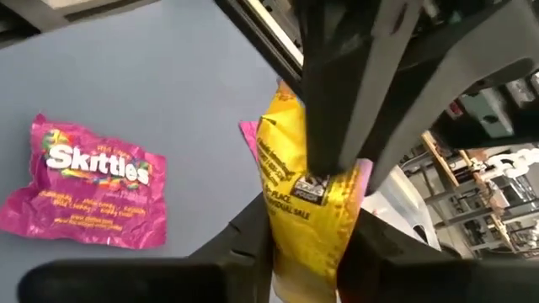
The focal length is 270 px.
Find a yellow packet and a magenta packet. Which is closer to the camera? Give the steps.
Yellow packet: at (313, 203), depth: about 7.0 cm
Magenta packet: at (90, 201), depth: about 15.1 cm
Compare the depths: 7.0 < 15.1
Closer to the camera: yellow packet
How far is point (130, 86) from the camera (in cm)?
21.6
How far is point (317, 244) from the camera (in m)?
0.073
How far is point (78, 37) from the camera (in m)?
0.201
